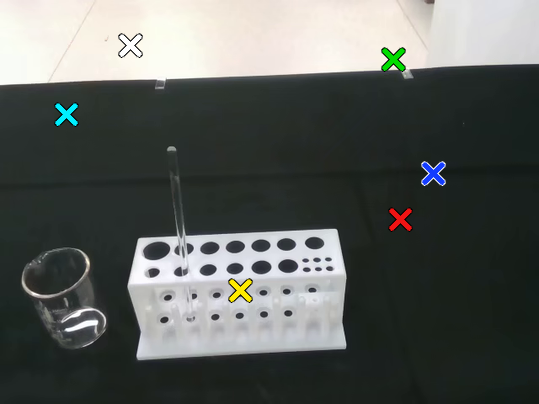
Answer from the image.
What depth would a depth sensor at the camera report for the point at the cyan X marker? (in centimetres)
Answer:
About 95.8 cm.
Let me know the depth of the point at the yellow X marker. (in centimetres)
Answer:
Estimated at 57.1 cm.
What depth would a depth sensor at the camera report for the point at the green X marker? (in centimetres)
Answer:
That's 271.9 cm.
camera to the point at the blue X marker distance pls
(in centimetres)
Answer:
Depth: 80.9 cm.
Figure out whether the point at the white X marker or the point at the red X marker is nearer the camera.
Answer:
I'd say the point at the red X marker.
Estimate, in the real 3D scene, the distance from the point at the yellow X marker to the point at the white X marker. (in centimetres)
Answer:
That's roughly 258.3 cm.
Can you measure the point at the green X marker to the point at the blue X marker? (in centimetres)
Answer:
That's roughly 207.4 cm.
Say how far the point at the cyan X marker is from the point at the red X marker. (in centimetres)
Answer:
The distance is about 63.5 cm.
